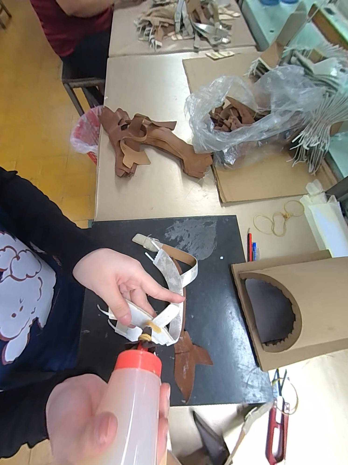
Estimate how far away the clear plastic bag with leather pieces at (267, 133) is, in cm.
41.6
